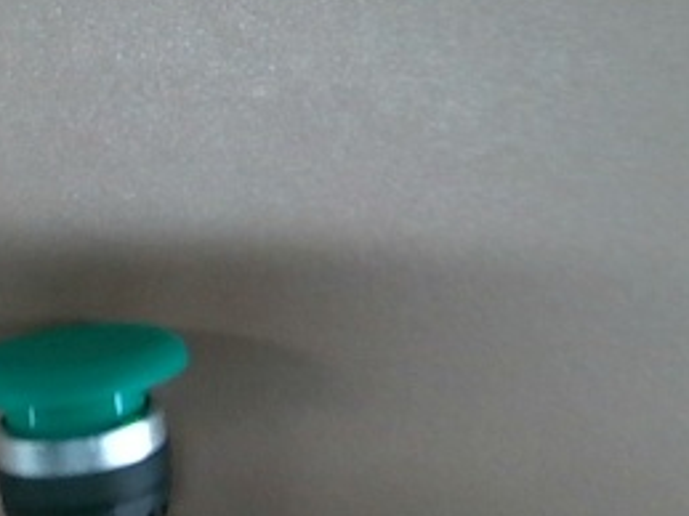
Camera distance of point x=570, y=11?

19 cm

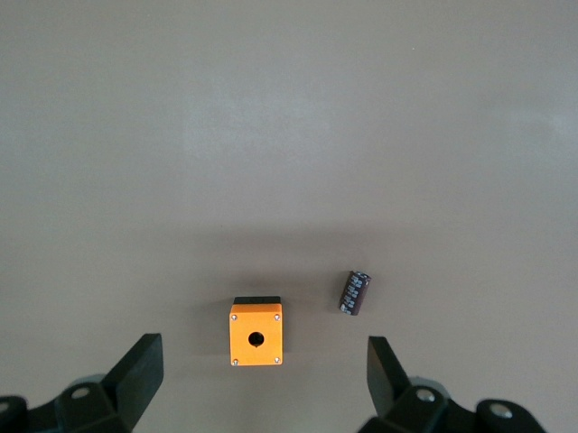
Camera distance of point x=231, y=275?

53 cm

